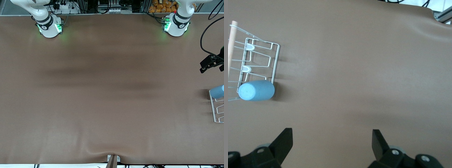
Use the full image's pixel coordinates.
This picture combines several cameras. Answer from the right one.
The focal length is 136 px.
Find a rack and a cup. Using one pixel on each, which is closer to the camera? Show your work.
Rack: pixel (276, 61), depth ~ 55.8 cm
Cup: pixel (257, 91), depth ~ 41.6 cm
Depths: 41.6 < 55.8
Closer: cup
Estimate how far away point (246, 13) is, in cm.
54.6
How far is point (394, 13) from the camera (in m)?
0.58
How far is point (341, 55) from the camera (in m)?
0.57
